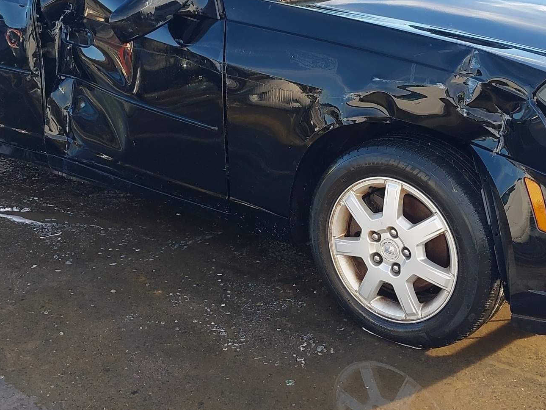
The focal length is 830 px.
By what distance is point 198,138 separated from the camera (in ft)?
10.7

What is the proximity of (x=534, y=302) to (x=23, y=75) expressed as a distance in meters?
2.51

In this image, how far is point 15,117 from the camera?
3985 mm

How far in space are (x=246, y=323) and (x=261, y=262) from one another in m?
0.52

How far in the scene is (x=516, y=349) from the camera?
9.62 ft

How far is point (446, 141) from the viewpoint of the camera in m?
2.65

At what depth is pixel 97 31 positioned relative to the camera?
11.4 ft

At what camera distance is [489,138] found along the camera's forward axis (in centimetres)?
250

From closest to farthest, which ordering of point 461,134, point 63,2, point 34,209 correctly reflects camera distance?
point 461,134 → point 63,2 → point 34,209

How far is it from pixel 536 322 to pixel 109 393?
1.40 metres

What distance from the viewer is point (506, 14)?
2.94 m

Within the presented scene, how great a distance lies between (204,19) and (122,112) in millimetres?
585

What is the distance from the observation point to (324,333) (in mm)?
3073

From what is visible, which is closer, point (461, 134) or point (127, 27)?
point (461, 134)

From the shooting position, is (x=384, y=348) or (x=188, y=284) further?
(x=188, y=284)

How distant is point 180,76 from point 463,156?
119cm

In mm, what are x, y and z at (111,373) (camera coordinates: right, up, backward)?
(-546, -567, -2902)

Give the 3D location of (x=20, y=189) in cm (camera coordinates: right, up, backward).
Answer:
(-138, 9, -462)

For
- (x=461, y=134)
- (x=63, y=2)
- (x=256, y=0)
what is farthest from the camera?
(x=63, y=2)

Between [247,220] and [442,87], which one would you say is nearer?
[442,87]

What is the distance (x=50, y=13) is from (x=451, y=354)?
7.36 feet

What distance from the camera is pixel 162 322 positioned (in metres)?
3.21

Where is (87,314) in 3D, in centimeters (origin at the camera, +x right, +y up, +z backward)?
(-71, -42, -329)
